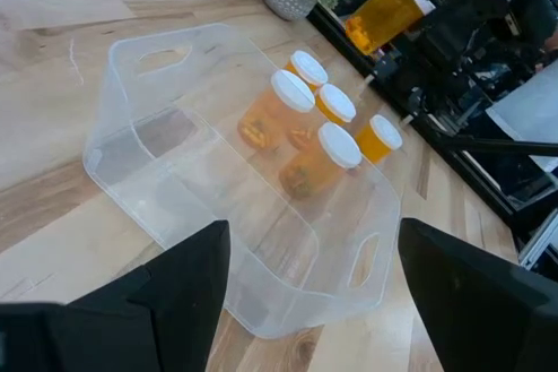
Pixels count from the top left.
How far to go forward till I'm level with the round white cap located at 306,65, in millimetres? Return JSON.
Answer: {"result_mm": 292}
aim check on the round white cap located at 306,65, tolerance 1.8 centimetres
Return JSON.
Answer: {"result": false}
